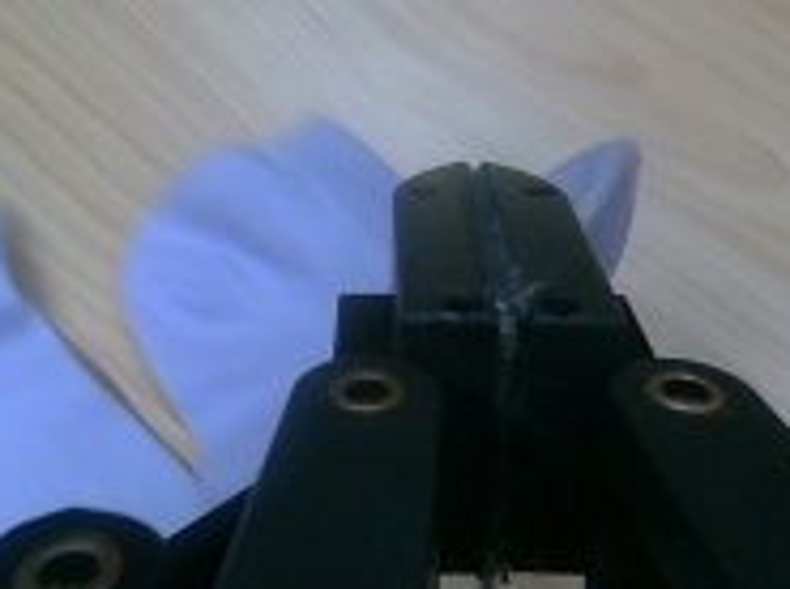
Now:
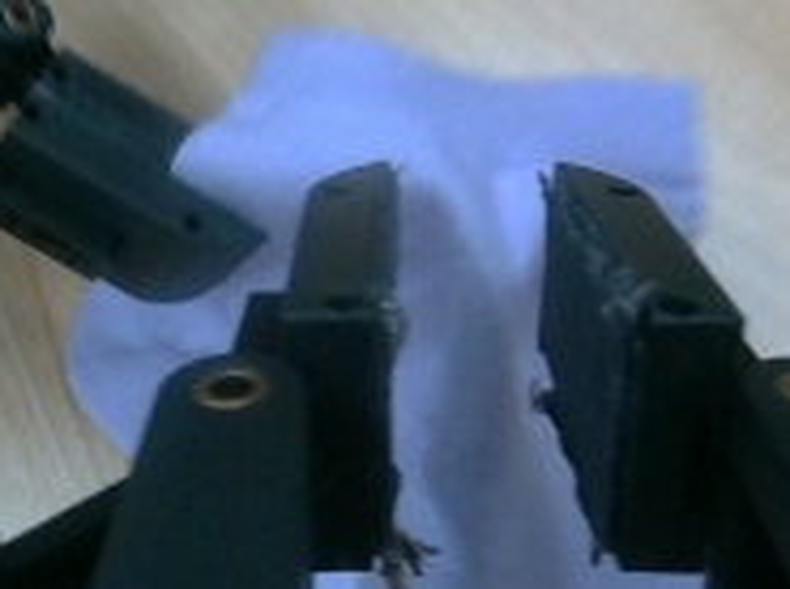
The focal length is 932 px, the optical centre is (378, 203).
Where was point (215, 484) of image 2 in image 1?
on the gripper
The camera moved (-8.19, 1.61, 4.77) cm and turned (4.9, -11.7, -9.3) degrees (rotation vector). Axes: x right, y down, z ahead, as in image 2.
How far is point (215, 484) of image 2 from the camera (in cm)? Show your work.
In image 1: it moves with the camera, so can't triangulate
Estimated depth ≈ 6.0 cm
